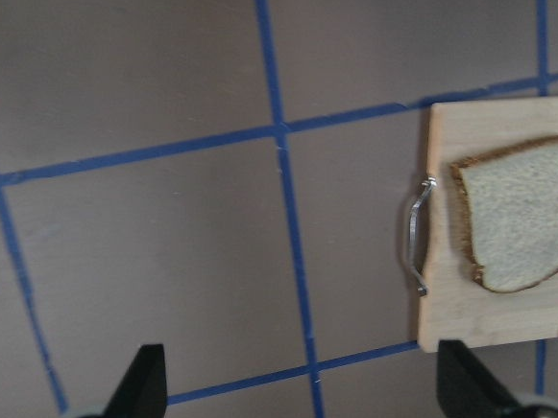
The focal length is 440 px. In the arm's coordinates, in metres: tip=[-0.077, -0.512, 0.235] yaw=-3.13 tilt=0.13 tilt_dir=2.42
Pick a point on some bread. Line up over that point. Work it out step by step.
Bread: pixel (514, 188)
Spot straight below the gripper: (252, 208)
Gap right in the picture ≈ 0.232 m
Gap up in the picture ≈ 0.014 m
Picture right, in the arm's axes = (cos(yaw), sin(yaw)) = (cos(-3.13), sin(-3.13)) = (-1.000, -0.012)
Picture up, in the arm's axes = (-sin(yaw), cos(yaw)) = (0.012, -1.000)
Move = gap right × picture right + gap up × picture up = 0.232 × (-1.000, -0.012) + 0.014 × (0.012, -1.000) = (-0.232, -0.017) m
Goal = tip + move = (-0.077, -0.512) + (-0.232, -0.017) = (-0.309, -0.529) m
Length of the move = √((-0.232)² + (-0.017)²) = 0.233 m
Lined up to begin with (within 0.02 m)? 0.233 ≥ 0.02, so no
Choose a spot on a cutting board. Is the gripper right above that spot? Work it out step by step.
Cutting board: pixel (458, 310)
Spot straight below the gripper: (252, 208)
Gap right in the picture ≈ 0.199 m
Gap up in the picture ≈ -0.109 m
Picture right, in the arm's axes = (cos(yaw), sin(yaw)) = (cos(-3.13), sin(-3.13)) = (-1.000, -0.012)
Picture up, in the arm's axes = (-sin(yaw), cos(yaw)) = (0.012, -1.000)
Move = gap right × picture right + gap up × picture up = 0.199 × (-1.000, -0.012) + (-0.109) × (0.012, -1.000) = (-0.200, 0.107) m
Goal = tip + move = (-0.077, -0.512) + (-0.200, 0.107) = (-0.277, -0.405) m
Length of the move = √((-0.200)² + 0.107²) = 0.227 m
Lined up (within 0.02 m)? 0.227 ≥ 0.02, so no
